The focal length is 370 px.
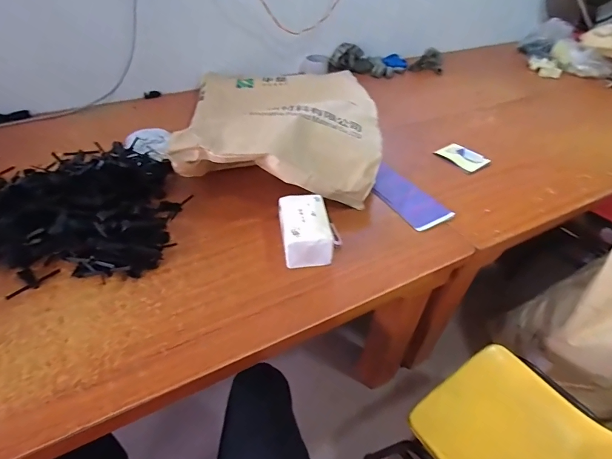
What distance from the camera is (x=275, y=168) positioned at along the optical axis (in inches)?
28.50

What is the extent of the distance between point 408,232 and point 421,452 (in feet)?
1.482

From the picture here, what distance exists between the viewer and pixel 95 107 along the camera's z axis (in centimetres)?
107.6

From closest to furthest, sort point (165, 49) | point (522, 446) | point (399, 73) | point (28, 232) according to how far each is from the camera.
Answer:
1. point (28, 232)
2. point (522, 446)
3. point (165, 49)
4. point (399, 73)

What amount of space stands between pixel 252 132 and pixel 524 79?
1260 millimetres

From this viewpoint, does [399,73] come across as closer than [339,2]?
No

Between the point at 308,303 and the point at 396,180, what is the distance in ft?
1.368

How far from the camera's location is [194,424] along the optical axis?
1.009 metres

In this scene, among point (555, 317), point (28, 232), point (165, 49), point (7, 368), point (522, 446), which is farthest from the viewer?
point (165, 49)

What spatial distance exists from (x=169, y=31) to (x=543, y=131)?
3.860ft

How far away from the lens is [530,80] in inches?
56.31

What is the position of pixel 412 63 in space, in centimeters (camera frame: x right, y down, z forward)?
(41.1, -64.3, 142.2)

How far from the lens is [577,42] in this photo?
1447mm

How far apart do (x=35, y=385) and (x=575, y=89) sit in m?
1.825

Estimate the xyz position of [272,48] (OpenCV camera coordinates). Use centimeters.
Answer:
(-11.8, -64.4, 130.9)

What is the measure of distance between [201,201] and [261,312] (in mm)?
322

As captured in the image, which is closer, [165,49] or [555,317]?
[555,317]

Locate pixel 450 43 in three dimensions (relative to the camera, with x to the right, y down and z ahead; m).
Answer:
(0.632, -0.812, 1.609)

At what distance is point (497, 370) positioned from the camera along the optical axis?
0.821 meters

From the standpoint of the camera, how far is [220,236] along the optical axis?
0.748 metres

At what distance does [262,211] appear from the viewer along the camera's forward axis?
810 mm

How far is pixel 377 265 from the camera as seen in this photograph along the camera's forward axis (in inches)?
28.10

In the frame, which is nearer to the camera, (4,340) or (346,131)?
(4,340)
